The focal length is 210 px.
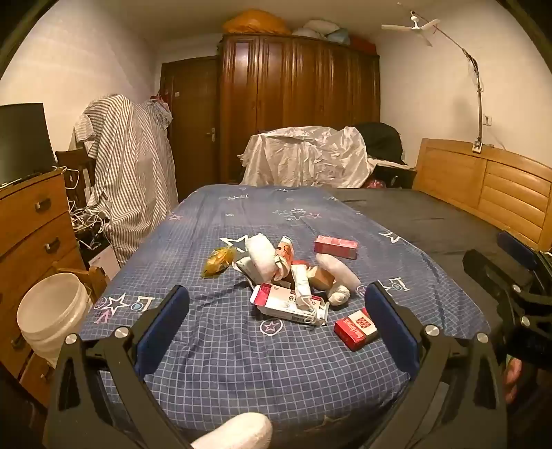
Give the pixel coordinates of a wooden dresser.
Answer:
(31, 221)

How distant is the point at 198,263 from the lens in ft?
1.66

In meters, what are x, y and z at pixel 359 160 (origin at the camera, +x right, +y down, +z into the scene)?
(0.693, -0.604, 1.665)

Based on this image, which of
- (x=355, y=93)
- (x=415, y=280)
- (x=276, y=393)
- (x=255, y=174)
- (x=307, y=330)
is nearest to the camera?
(x=276, y=393)

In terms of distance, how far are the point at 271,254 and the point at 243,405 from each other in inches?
10.60

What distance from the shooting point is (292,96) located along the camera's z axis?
6.248ft

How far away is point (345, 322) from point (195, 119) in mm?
2734

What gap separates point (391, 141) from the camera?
1.77 meters

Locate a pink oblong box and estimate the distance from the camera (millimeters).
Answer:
[335, 246], 585 millimeters

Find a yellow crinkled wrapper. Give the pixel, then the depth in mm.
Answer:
[218,260], 465 mm

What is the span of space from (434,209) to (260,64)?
2.09 metres

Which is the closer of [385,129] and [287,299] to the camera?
[287,299]

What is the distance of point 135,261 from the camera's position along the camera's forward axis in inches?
18.83

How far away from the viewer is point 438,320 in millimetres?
316

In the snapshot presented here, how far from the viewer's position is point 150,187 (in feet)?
4.62

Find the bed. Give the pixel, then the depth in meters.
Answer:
[224, 372], 0.233 meters

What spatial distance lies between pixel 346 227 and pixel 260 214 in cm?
34.9

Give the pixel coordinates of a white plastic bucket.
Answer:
(51, 307)

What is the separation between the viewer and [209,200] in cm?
102.7

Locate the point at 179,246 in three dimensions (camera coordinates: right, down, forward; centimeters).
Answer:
(-29.3, 4.5, 57.9)

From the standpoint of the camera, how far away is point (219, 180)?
2.59 meters
